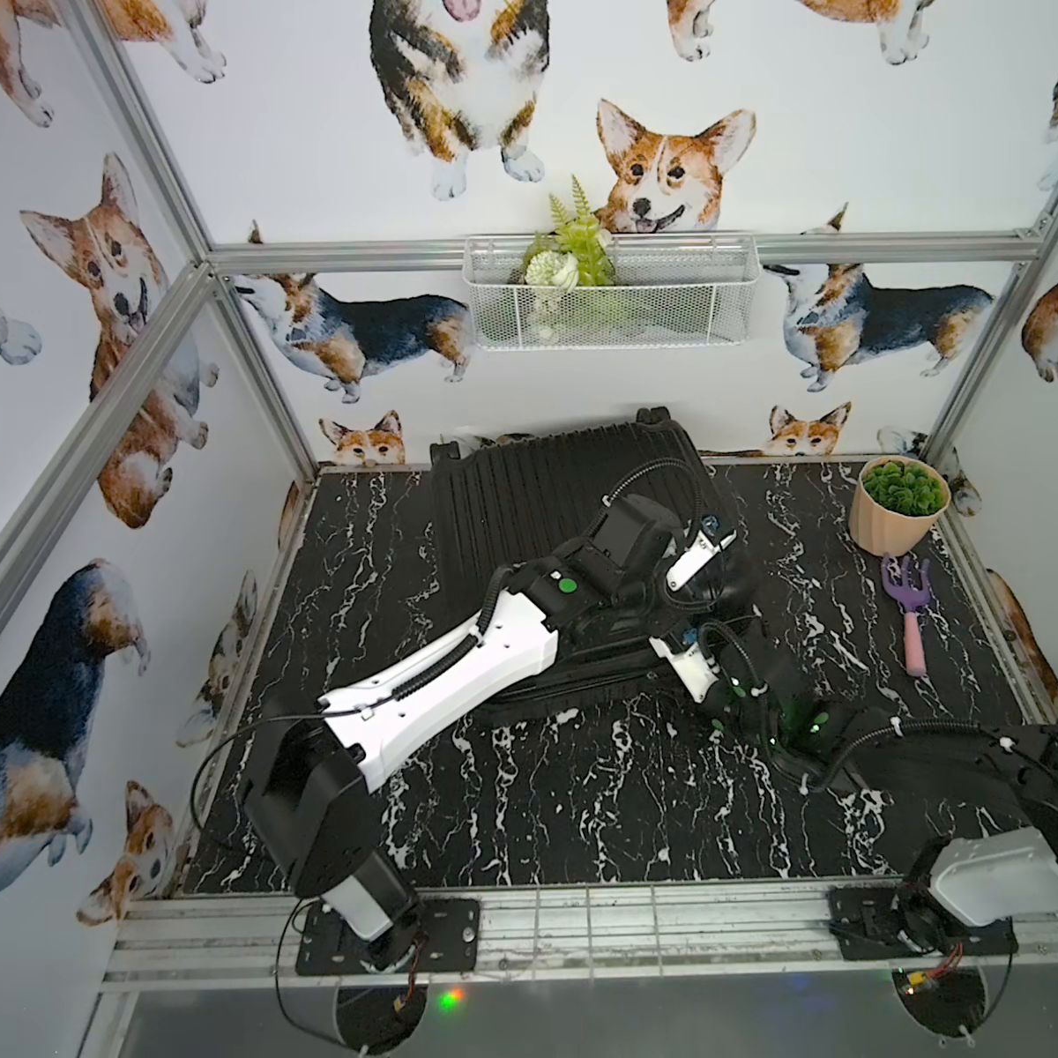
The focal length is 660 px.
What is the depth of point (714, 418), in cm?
122.3
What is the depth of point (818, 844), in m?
0.818
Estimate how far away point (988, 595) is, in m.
1.112
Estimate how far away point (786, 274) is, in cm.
101.7
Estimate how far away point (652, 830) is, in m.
0.828
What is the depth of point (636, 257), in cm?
93.3
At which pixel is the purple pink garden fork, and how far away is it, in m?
(908, 591), 1.066 m
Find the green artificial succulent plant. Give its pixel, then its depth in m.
(898, 485), 1.049 m
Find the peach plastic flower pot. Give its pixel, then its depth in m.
(897, 497), 1.037 m
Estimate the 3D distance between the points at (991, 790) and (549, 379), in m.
0.887
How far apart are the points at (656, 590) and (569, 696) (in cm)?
26.8
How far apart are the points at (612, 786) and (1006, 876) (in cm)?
44.8
